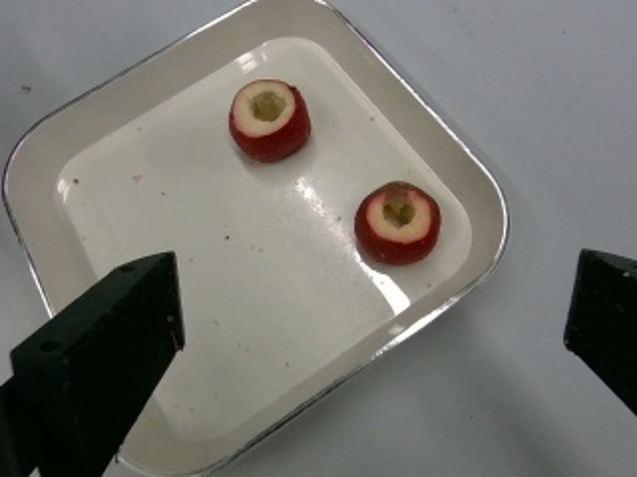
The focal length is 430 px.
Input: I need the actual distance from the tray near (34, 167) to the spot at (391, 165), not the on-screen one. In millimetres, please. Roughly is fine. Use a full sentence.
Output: The direct distance between the tray near (34, 167) and the spot at (391, 165) works out to 144 millimeters.
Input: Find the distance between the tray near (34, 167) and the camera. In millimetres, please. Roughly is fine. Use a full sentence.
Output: The tray near (34, 167) is at a depth of 179 millimeters.
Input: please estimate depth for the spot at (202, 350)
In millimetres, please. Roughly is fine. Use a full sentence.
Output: The spot at (202, 350) is at a depth of 154 millimeters.
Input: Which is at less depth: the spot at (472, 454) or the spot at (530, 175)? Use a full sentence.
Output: When the spot at (472, 454) and the spot at (530, 175) are compared by distance to the camera, the closer is the spot at (472, 454).
